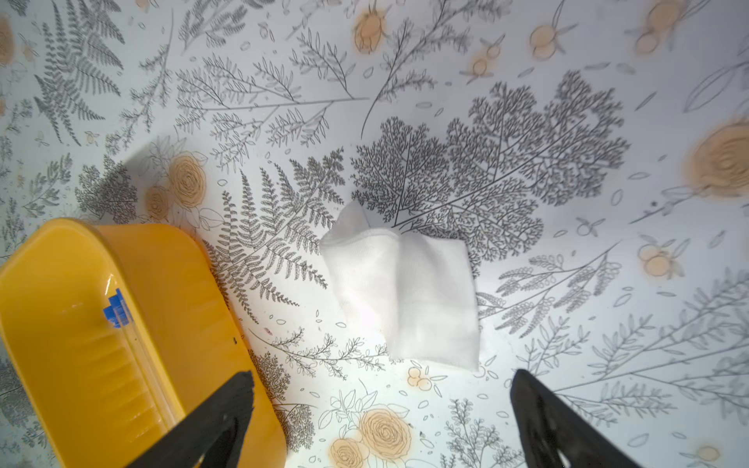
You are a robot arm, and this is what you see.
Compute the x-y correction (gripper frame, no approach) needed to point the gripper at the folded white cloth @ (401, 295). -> 0.5 in to the right; 0.8 in down
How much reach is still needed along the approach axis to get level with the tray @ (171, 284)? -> 3.0 in
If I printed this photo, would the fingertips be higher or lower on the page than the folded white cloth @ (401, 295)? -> Lower
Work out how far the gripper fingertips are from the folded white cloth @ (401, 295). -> 3.0 in
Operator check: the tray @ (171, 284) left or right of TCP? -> Left
